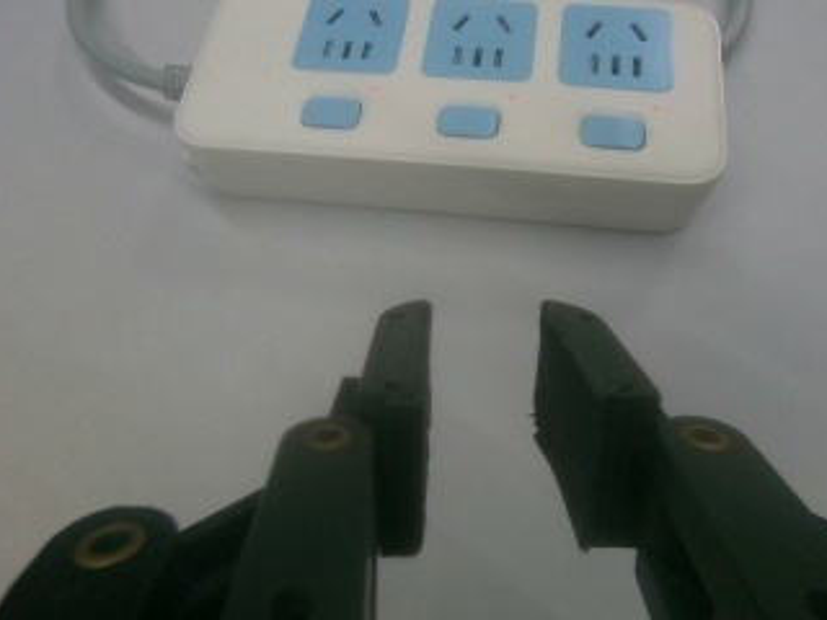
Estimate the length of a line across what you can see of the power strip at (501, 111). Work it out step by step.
True size ~ 16.5 cm
Edge pixels: (182, 100), (722, 119)
Apparent size = sqrt((722 - 182)**2 + (119 - 100)**2) = 540 px
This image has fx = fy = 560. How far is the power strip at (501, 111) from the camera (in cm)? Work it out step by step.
Depth = focal length * true size / apparent size = 560 * 16.5 / 540 = 17.1 cm
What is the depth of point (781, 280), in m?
0.177
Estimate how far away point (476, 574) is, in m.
0.151
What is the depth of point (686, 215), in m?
0.171
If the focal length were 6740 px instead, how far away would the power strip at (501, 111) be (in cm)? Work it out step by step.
Depth = focal length * true size / apparent size = 6740 * 16.5 / 540 = 205.9 cm
